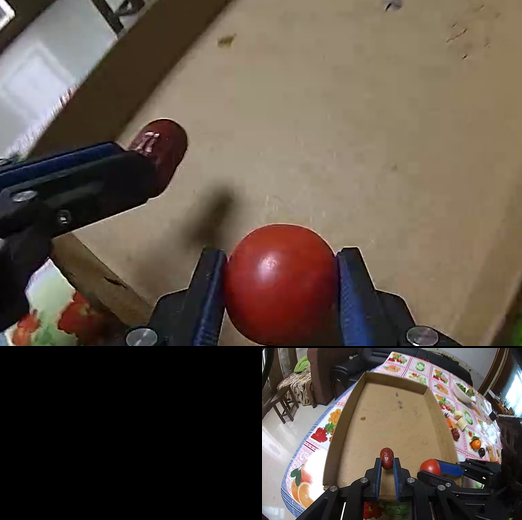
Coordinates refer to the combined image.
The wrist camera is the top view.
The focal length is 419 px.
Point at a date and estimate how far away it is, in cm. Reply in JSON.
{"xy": [161, 147], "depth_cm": 15.3}
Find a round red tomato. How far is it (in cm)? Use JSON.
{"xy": [279, 283], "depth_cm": 10.2}
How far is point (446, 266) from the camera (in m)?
0.14
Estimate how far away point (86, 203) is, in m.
0.12
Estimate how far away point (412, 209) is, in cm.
15.0
